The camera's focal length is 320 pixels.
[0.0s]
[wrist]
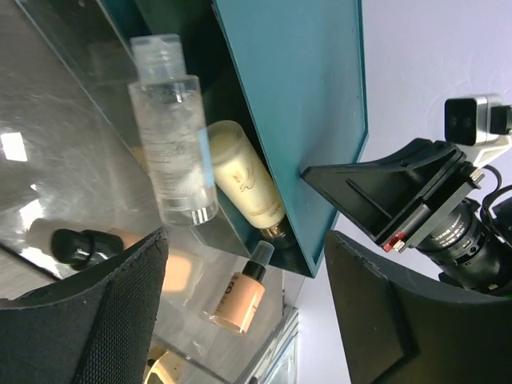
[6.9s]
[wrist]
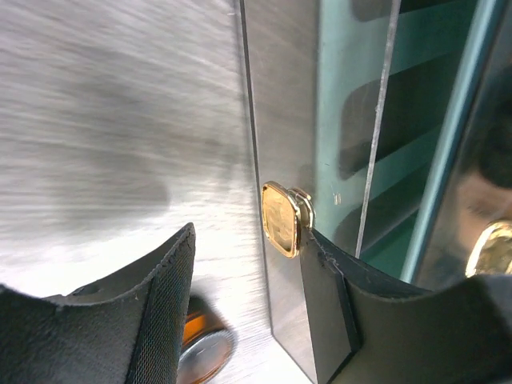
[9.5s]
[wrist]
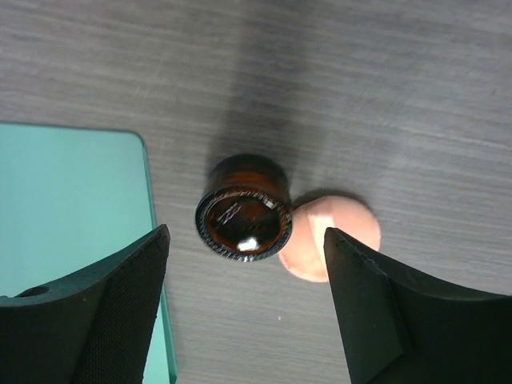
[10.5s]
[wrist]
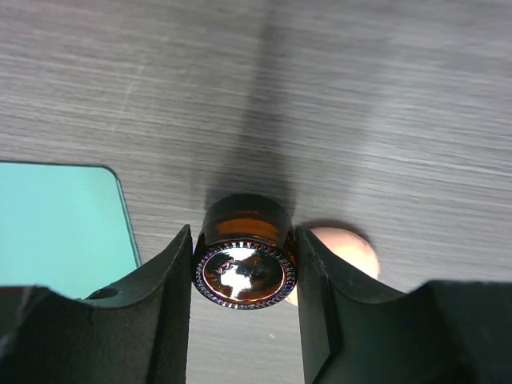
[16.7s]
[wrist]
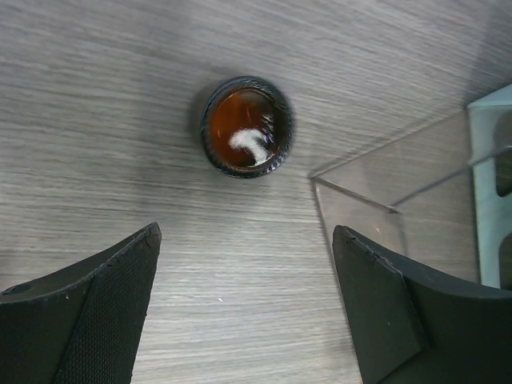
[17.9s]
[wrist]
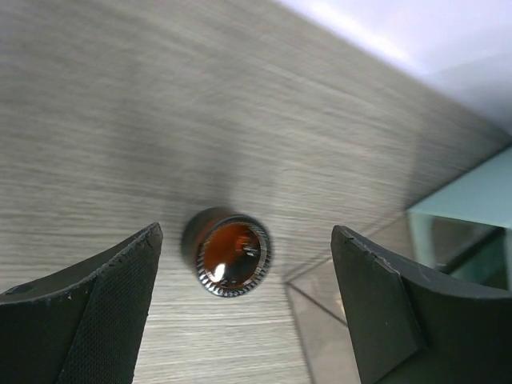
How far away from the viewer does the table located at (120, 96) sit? about 0.162m
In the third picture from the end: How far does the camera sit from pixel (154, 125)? about 0.135m
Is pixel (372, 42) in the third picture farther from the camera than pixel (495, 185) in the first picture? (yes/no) no
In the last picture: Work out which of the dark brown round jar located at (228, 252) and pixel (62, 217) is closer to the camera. pixel (62, 217)
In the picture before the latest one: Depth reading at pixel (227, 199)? about 0.178m
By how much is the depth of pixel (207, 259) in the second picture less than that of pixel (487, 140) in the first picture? 0.063m
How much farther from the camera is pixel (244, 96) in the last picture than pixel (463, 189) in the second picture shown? 0.052m
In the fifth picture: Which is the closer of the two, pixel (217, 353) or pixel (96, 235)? pixel (96, 235)
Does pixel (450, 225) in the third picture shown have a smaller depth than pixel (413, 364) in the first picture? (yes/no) no
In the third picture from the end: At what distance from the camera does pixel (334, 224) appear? about 0.162m
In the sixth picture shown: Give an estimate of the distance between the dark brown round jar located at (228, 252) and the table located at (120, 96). about 0.102m
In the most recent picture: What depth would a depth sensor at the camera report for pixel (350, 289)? about 0.125m
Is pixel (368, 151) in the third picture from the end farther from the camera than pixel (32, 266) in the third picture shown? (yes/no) no
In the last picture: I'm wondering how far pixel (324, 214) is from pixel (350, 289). about 0.112m
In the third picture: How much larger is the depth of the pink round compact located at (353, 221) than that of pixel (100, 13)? about 0.040m
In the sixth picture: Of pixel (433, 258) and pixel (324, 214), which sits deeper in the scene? pixel (433, 258)
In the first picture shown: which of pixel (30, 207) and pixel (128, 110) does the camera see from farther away pixel (128, 110)
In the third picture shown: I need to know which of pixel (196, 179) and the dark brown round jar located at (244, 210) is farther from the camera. pixel (196, 179)
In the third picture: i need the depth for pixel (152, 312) about 0.122m
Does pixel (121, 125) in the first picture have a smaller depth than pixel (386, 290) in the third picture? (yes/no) no
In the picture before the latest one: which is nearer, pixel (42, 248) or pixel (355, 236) pixel (355, 236)
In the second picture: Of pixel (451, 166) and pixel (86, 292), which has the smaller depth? pixel (86, 292)
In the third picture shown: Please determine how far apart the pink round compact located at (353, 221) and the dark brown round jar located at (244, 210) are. about 0.063m
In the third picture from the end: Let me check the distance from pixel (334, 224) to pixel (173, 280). about 0.097m
